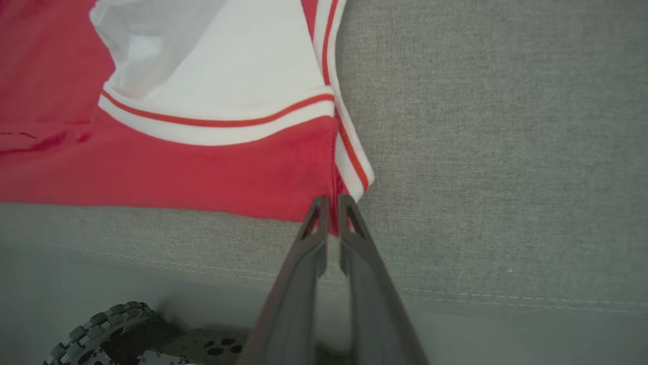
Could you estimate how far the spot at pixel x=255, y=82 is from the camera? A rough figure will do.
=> Its depth is about 14 centimetres.
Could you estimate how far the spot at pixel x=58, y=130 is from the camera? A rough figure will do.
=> Its depth is about 17 centimetres.
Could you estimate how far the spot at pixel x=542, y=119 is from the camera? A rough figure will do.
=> Its depth is about 12 centimetres.
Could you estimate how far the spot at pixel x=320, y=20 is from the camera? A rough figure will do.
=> Its depth is about 14 centimetres.
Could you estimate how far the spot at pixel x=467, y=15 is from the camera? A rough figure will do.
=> Its depth is about 13 centimetres.
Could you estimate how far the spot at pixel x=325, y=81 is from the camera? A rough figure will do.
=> Its depth is about 13 centimetres.
